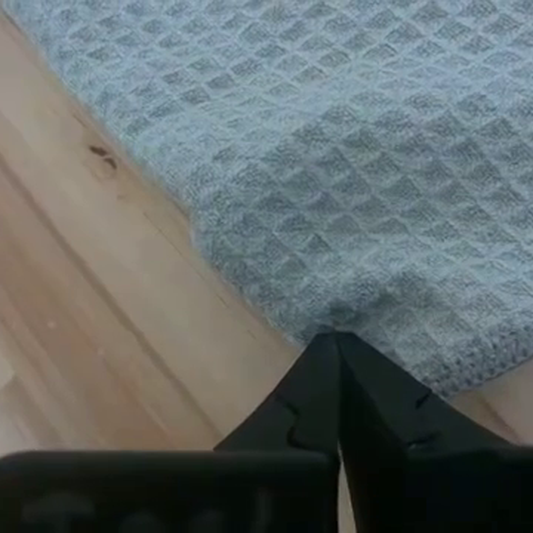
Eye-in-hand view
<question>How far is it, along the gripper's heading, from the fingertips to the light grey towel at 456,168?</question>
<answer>1.6 cm.</answer>
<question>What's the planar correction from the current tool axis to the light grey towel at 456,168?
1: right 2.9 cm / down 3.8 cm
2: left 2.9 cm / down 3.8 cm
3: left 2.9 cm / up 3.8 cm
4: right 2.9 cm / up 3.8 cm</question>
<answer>4</answer>
